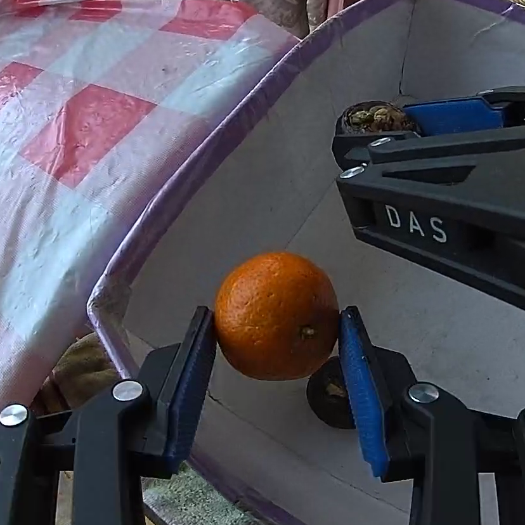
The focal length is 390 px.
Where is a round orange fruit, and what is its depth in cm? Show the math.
Pixel: (275, 306)
Endpoints: (276, 252), (276, 380)
Apparent size = 380 - 252 = 128 px
Actual size: about 3.9 cm
Depth = focal length * actual size / apparent size = 390 * 3.9 / 128 = 11.9 cm
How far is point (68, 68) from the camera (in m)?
0.203
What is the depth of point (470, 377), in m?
0.195
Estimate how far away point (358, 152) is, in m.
0.143
